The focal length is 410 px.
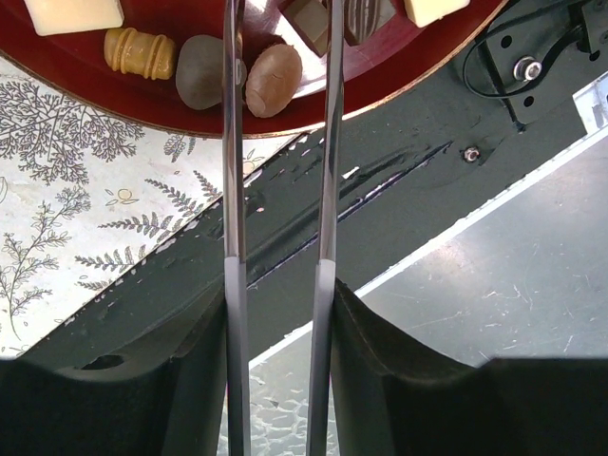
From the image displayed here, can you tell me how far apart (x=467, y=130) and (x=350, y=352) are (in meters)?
0.203

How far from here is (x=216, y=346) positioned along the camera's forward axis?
0.346ft

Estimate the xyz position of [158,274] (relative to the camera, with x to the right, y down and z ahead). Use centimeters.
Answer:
(-9.7, 3.1, 26.6)

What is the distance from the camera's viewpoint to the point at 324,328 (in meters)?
0.116

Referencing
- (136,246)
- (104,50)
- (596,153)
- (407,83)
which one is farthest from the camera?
(596,153)

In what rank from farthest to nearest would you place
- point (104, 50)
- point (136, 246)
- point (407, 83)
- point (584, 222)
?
1. point (584, 222)
2. point (136, 246)
3. point (407, 83)
4. point (104, 50)

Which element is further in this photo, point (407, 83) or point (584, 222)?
point (584, 222)

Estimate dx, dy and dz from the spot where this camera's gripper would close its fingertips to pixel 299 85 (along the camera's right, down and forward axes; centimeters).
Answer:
(0.6, -9.5, 6.7)

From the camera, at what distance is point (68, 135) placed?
211 mm

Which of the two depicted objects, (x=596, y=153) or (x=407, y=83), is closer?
(x=407, y=83)

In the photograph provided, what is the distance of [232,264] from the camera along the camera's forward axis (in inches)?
4.56

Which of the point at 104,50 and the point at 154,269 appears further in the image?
the point at 154,269

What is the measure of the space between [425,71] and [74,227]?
0.214 meters

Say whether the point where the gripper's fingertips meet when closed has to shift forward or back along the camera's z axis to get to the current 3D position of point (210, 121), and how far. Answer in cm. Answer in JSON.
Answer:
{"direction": "forward", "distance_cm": 5.2}

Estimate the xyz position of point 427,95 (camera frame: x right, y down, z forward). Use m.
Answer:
(0.071, -0.076, 0.238)

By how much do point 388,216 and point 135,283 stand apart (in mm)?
174

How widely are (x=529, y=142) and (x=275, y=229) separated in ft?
0.563

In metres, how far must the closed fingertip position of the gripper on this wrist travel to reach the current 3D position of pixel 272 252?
0.125

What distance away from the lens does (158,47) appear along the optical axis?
0.183 metres

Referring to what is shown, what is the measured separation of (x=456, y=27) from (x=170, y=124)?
0.482 feet

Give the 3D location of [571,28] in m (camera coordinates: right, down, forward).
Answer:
(0.143, -0.107, 0.224)

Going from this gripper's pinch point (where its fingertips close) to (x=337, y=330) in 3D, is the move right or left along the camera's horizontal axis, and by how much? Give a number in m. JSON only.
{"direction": "right", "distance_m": 0.018}

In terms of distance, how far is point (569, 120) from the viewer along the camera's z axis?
261 millimetres

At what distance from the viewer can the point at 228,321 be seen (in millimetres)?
115

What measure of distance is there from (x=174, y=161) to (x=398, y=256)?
0.165m

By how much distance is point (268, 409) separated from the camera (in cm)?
35.7

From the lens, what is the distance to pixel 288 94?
0.203 m
